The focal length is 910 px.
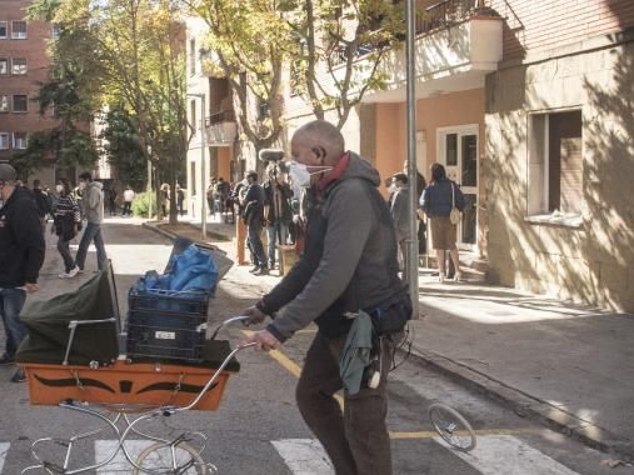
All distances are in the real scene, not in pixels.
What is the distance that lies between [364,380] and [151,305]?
1.02 meters

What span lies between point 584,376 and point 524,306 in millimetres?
4181

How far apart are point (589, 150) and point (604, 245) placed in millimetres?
1234

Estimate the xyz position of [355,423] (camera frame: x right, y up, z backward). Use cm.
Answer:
(17, -85, -425)

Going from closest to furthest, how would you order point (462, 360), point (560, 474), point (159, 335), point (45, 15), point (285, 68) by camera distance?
point (159, 335)
point (560, 474)
point (462, 360)
point (285, 68)
point (45, 15)

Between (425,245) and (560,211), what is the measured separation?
4435 millimetres

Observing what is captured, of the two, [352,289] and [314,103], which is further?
[314,103]

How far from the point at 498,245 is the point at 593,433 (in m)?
8.41

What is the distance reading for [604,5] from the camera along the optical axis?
11.8 metres

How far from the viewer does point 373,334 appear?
4.16 metres

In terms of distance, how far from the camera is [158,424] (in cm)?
627

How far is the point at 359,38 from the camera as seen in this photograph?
14.0 m

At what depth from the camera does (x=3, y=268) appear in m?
7.86

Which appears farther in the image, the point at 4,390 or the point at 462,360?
the point at 462,360

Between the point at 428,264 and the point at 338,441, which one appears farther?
the point at 428,264

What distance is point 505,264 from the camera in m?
14.5

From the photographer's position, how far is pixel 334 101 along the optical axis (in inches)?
585

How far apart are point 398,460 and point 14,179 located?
4.42m

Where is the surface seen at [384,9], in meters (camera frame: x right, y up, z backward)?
(1.03, 3.50, -13.99)

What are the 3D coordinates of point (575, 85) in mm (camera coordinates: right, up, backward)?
(3406, 2023, -12406)

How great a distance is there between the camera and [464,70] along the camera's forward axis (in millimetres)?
14363

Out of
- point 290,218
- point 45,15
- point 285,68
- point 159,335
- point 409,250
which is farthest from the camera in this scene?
point 45,15

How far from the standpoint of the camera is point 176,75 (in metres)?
38.0
